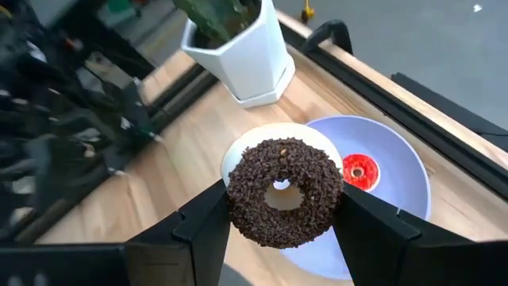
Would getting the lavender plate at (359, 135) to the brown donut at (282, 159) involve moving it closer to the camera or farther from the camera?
Closer.

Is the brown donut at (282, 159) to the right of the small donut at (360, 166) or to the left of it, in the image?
Left.

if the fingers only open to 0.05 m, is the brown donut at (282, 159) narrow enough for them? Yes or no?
Yes.

